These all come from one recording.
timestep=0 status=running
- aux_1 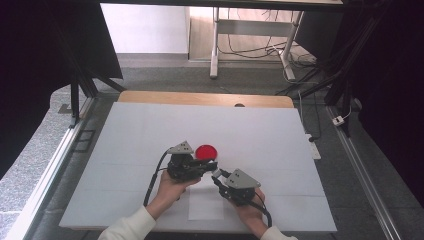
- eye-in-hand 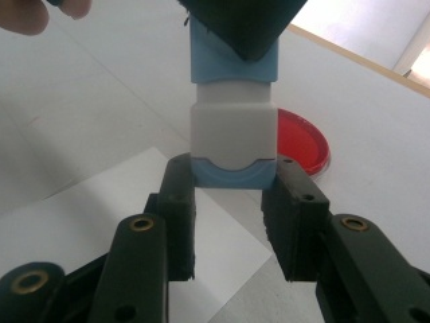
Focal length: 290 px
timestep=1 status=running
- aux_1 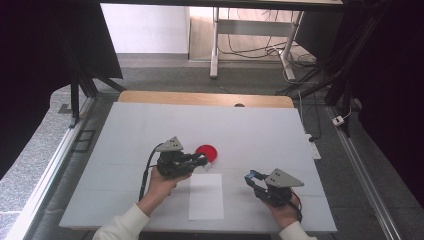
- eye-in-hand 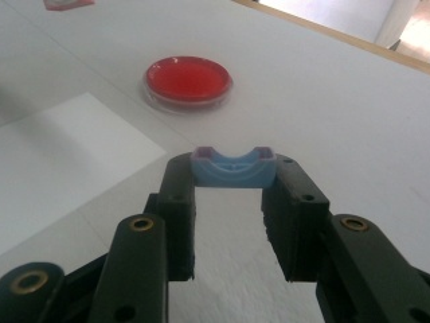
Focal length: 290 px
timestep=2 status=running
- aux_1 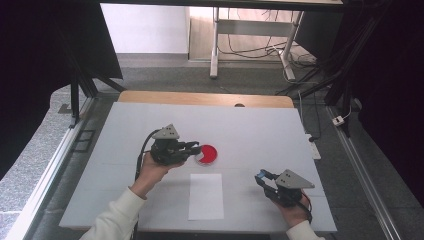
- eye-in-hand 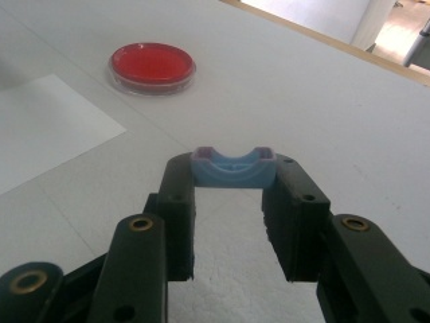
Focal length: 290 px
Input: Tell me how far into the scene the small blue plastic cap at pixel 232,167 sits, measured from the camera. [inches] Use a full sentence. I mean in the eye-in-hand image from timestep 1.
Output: The distance from the camera to the small blue plastic cap at pixel 232,167 is 3.2 inches.
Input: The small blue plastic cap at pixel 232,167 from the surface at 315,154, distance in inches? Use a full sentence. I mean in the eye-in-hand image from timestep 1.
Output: Between the small blue plastic cap at pixel 232,167 and the surface at 315,154, the distance is 6.3 inches.
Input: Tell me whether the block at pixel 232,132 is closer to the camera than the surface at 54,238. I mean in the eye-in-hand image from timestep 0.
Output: yes
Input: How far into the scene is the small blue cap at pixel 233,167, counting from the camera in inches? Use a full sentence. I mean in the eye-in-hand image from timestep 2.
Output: The camera sees the small blue cap at pixel 233,167 at a depth of 3.3 inches.
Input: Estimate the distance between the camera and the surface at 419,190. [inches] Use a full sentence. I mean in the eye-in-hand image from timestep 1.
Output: The image puts the surface at 419,190 at a depth of 8.2 inches.
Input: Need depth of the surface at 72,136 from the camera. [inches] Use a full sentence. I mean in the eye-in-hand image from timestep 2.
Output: Seen from the camera, the surface at 72,136 lies at a depth of 7.9 inches.
